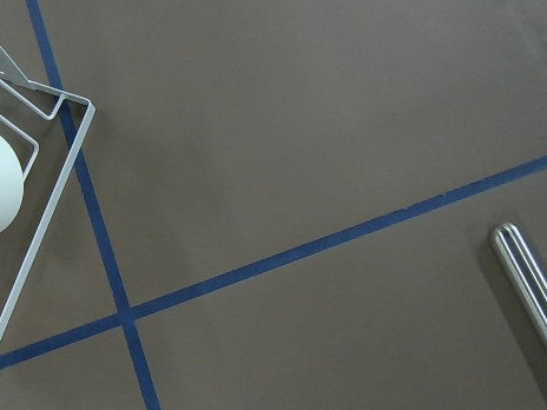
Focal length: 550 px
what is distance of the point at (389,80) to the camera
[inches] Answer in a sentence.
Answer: Measured from the camera, the point at (389,80) is 18 inches away.
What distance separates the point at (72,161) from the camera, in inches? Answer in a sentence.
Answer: The point at (72,161) lies at roughly 17 inches from the camera.
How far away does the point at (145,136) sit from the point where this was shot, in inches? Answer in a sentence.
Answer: In camera coordinates, the point at (145,136) has a depth of 18 inches.
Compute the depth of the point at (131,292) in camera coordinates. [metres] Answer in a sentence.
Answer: The point at (131,292) is at a depth of 0.42 metres.
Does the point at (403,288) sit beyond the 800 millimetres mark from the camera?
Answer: no
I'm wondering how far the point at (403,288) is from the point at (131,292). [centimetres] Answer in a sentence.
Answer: distance from the point at (131,292) to the point at (403,288) is roughly 21 centimetres
